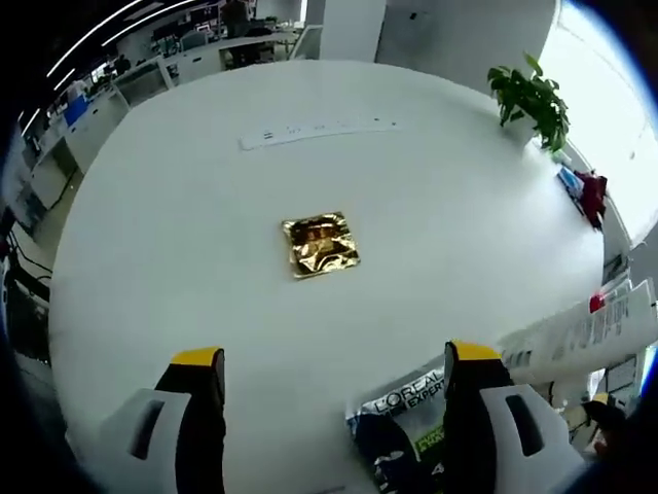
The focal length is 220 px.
The gold foil sachet located at <320, 245>: how wide? Use a full sentence.
The span of the gold foil sachet located at <320, 245> from edge to edge is 62 mm.
Now determine: the round white table located at <154, 237> or the long white strip located at <319, 132>, which is farther from the camera? Use a full sentence.
Comparing how far the round white table located at <154, 237> and the long white strip located at <319, 132> are from the camera, the farther is the long white strip.
What's the distance from my viewpoint to the gold foil sachet located at <320, 245>? Use a full sentence.
The distance from the camera to the gold foil sachet located at <320, 245> is 205 mm.
